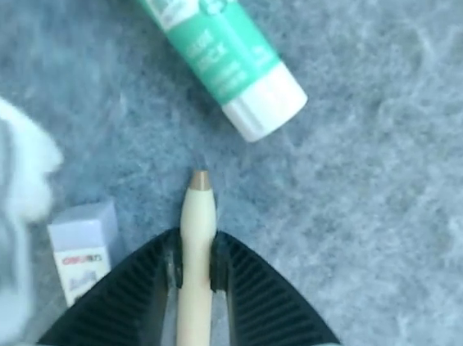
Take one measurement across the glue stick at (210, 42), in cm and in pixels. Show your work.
True size ≈ 1.9 cm
Edge pixels: (186, 61), (247, 14)
Apparent size = √((247 − 186)² + (61 − 14)²) = 77 px
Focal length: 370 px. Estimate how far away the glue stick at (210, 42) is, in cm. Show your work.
Depth = focal length × true size ÷ apparent size = 370 × 1.9 ÷ 77 = 9.1 cm
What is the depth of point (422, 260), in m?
0.123
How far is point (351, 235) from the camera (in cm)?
12.1
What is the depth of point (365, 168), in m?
0.115
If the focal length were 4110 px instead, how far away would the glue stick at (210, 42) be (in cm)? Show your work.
Depth = focal length × true size ÷ apparent size = 4110 × 1.9 ÷ 77 = 101.4 cm
